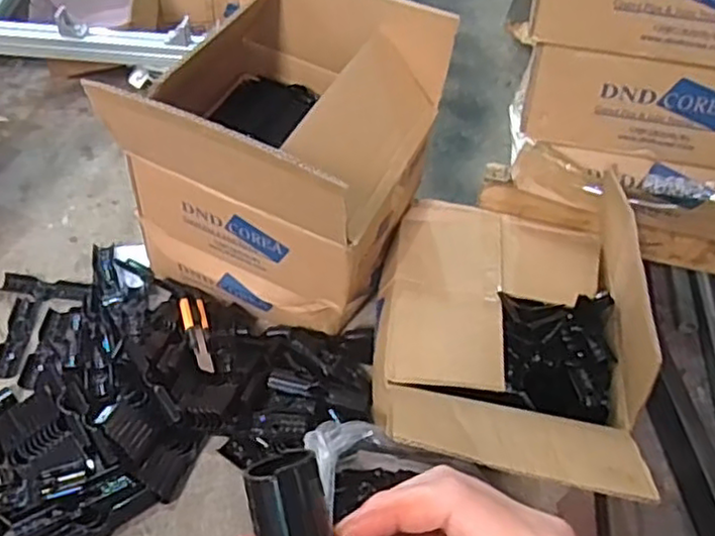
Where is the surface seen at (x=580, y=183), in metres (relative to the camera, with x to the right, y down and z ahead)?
(0.289, -0.110, 0.919)

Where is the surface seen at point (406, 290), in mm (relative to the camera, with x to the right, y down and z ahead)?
(63, 29, 905)

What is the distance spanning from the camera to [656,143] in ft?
2.752

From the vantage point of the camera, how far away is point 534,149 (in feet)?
3.089

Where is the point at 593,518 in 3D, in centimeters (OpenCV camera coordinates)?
(28.5, 30.3, 85.2)

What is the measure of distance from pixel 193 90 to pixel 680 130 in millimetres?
661

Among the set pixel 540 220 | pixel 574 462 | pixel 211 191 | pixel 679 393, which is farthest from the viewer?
pixel 540 220

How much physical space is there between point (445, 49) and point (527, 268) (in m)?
0.301

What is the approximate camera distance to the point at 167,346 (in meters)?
0.903

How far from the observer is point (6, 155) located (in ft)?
3.930

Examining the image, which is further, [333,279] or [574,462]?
[333,279]

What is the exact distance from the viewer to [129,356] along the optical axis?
2.937 ft

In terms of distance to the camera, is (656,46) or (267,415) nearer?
(656,46)

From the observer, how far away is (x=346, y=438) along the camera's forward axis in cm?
78.2

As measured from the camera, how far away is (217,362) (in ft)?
2.902

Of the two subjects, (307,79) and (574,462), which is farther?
(307,79)

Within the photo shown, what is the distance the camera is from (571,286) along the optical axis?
912 millimetres

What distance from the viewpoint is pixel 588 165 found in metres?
0.890

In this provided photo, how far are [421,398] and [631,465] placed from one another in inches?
8.53

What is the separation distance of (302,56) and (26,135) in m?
0.584

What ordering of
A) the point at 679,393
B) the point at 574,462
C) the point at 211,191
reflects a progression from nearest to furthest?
the point at 574,462
the point at 211,191
the point at 679,393

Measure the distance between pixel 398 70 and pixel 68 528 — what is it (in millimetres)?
668

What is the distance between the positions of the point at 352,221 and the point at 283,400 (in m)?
0.250
